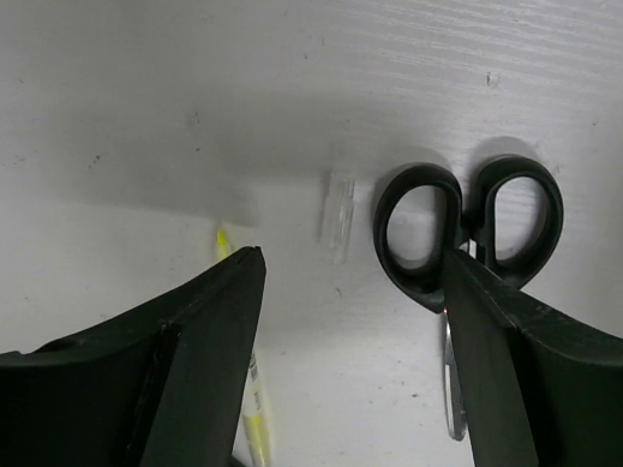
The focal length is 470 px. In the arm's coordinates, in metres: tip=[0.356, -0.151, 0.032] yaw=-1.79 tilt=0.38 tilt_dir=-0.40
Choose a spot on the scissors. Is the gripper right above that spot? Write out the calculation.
Scissors: at (469, 228)
Spot straight below the gripper: (350, 231)
Gap right in the picture ≈ 0.041 m
Gap up in the picture ≈ 0.002 m
Picture right, in the arm's axes = (cos(yaw), sin(yaw)) = (cos(-1.79), sin(-1.79)) = (-0.217, -0.976)
Picture up, in the arm's axes = (-sin(yaw), cos(yaw)) = (0.976, -0.217)
Move = gap right × picture right + gap up × picture up = 0.041 × (-0.217, -0.976) + 0.002 × (0.976, -0.217) = (-0.007, -0.040) m
New position = tip + move = (0.356, -0.151) + (-0.007, -0.040) = (0.349, -0.191) m
Distance to move = √((-0.007)² + (-0.040)²) = 0.041 m
Lined up (within 0.02 m)? 0.041 ≥ 0.02, so no
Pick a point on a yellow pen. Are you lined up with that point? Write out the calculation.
Yellow pen: at (256, 432)
Spot straight below the gripper: (350, 231)
Gap right in the picture ≈ -0.048 m
Gap up in the picture ≈ -0.113 m
Picture right, in the arm's axes = (cos(yaw), sin(yaw)) = (cos(-1.79), sin(-1.79)) = (-0.217, -0.976)
Picture up, in the arm's axes = (-sin(yaw), cos(yaw)) = (0.976, -0.217)
Move = gap right × picture right + gap up × picture up = -0.048 × (-0.217, -0.976) + (-0.113) × (0.976, -0.217) = (-0.100, 0.071) m
New position = tip + move = (0.356, -0.151) + (-0.100, 0.071) = (0.256, -0.080) m
Distance to move = √((-0.100)² + 0.071²) = 0.123 m
Lined up (within 0.02 m)? 0.123 ≥ 0.02, so no
